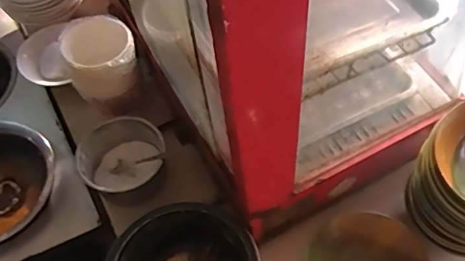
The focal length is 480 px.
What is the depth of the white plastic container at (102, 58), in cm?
90.5
